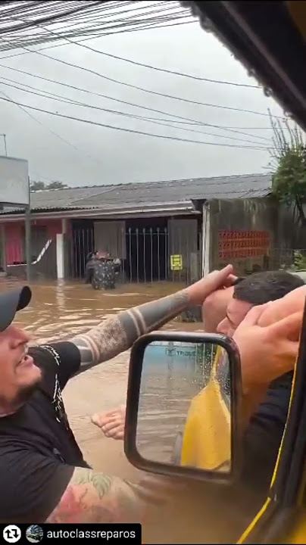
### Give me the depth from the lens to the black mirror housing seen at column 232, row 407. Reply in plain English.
Looking through the camera, the black mirror housing seen at column 232, row 407 is about 149 centimeters away.

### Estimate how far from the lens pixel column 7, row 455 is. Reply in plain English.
The image puts pixel column 7, row 455 at a depth of 162 centimeters.

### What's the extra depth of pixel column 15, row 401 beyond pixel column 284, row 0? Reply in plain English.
From the viewpoint, pixel column 15, row 401 is farther than pixel column 284, row 0 by approximately 52 centimeters.

